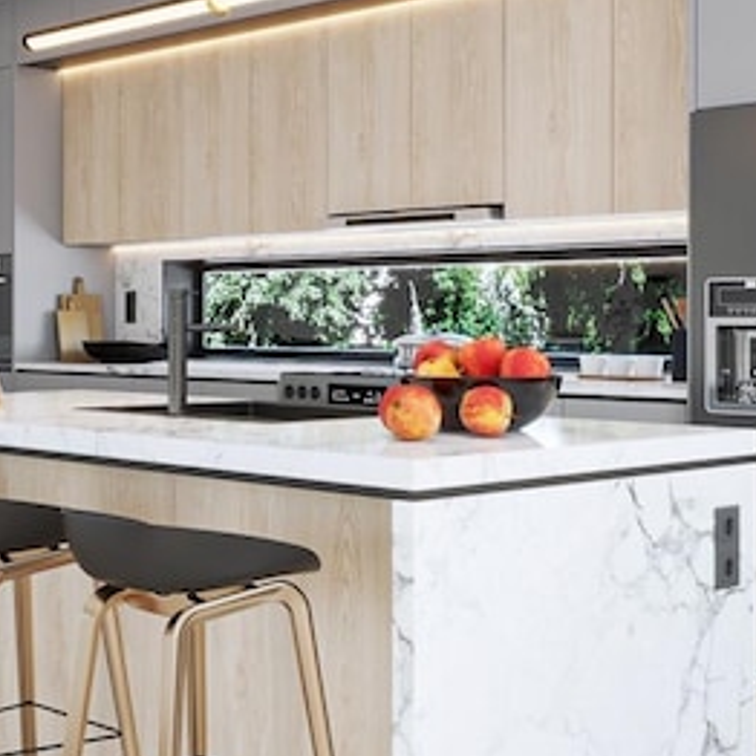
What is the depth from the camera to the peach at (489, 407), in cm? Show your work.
Edge pixels: (458, 411), (513, 411)
Physical size across the view ≈ 10.4 cm
Size in pixels = 513 - 458 = 55 px
Focal length ≈ 1610 px
Depth = focal length × physical size / size in pixels = 1610 × 10.4 / 55 = 304.4 cm
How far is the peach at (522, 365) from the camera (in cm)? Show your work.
Edge pixels: (499, 365), (551, 365)
Physical size across the view ≈ 10.1 cm
Size in pixels = 551 - 499 = 52 px
Depth = focal length × physical size / size in pixels = 1610 × 10.1 / 52 = 312.7 cm
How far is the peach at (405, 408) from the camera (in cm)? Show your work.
Edge pixels: (378, 412), (441, 412)
Physical size across the view ≈ 11.6 cm
Size in pixels = 441 - 378 = 63 px
Depth = focal length × physical size / size in pixels = 1610 × 11.6 / 63 = 296.4 cm
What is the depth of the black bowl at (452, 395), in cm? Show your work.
Edge pixels: (402, 384), (560, 382)
Physical size across the view ≈ 30.6 cm
Size in pixels = √((560 - 402)² + (384 - 382)²) = 158 px
Depth = focal length × physical size / size in pixels = 1610 × 30.6 / 158 = 311.8 cm
